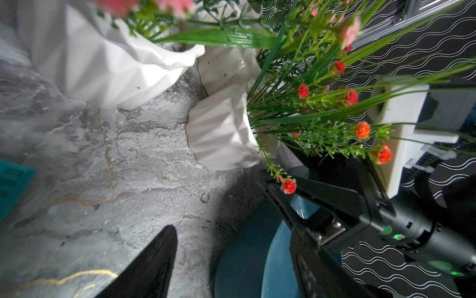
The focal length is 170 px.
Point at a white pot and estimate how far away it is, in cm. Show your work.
Position in the image: (222, 142)
Edge pixels: (212, 95), (229, 169)
Size in the image = sqrt((229 - 212)^2 + (169 - 95)^2) = 76 px
True size: about 8.1 cm
Depth = focal length * true size / size in the image = 170 * 8.1 / 76 = 18.1 cm
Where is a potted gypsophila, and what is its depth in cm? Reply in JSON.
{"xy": [291, 107], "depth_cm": 13.7}
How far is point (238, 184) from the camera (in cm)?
25.2
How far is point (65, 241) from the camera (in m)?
0.103
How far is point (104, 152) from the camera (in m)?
0.128
